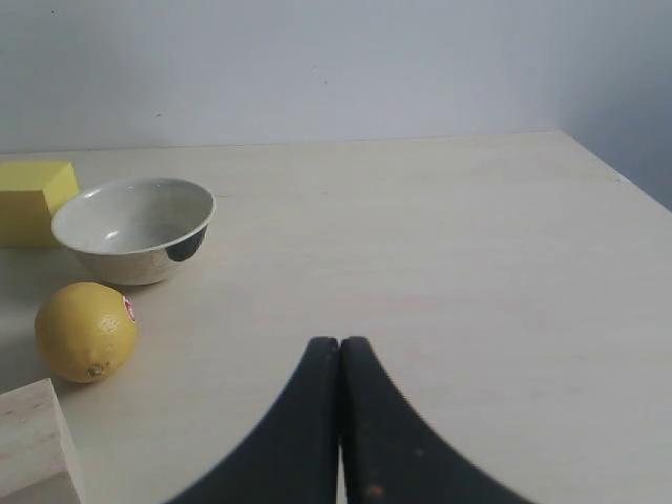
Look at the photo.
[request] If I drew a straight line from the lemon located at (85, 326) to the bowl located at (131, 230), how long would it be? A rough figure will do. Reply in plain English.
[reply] Around 17 centimeters.
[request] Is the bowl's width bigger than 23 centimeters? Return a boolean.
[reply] false
